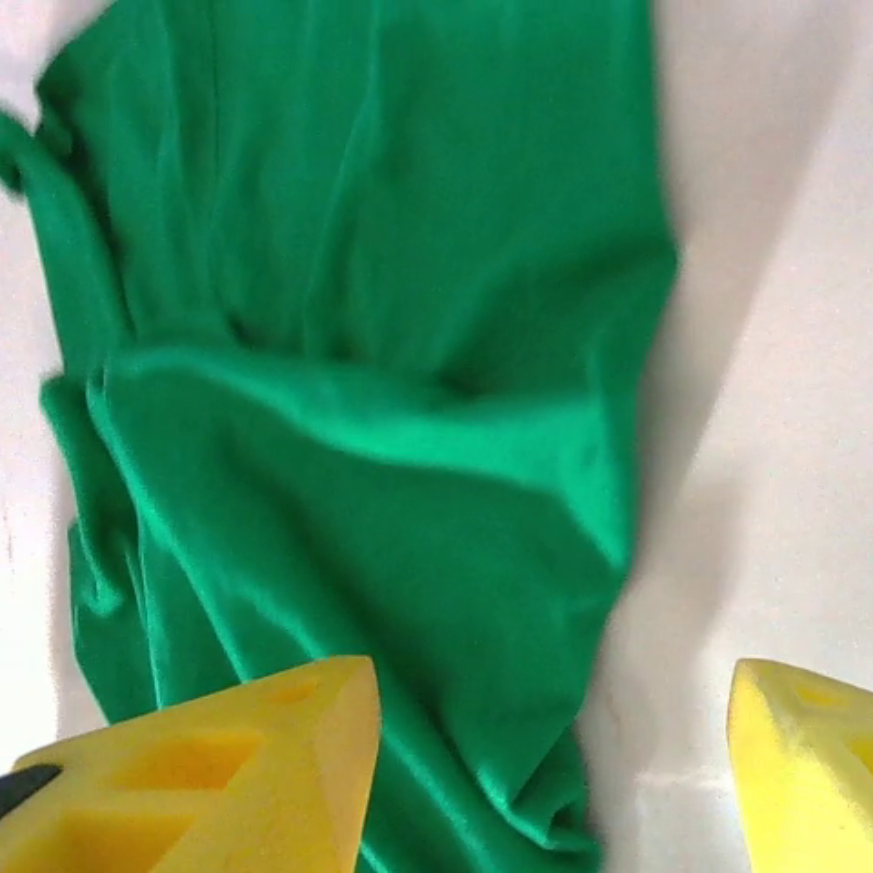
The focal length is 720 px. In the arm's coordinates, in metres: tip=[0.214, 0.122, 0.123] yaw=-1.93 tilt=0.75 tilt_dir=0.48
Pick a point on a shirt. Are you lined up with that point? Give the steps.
Shirt: pixel (364, 366)
Going straight down, the gripper lands at: (797, 568)
Error right in the image ≈ -0.148 m
Error up in the image ≈ 0.059 m
Image right, in the arm's axes = (cos(yaw), sin(yaw)) = (cos(-1.93), sin(-1.93)) = (-0.352, -0.936)
Image up, in the arm's axes = (-sin(yaw), cos(yaw)) = (0.936, -0.352)
Move = error right × image right + error up × image up = -0.148 × (-0.352, -0.936) + 0.059 × (0.936, -0.352) = (0.107, 0.118) m
New position = tip + move = (0.214, 0.122) + (0.107, 0.118) = (0.321, 0.240) m
Distance to move = √(0.107² + 0.118²) = 0.159 m
Lined up (within 0.02 m)? 0.159 ≥ 0.02, so no
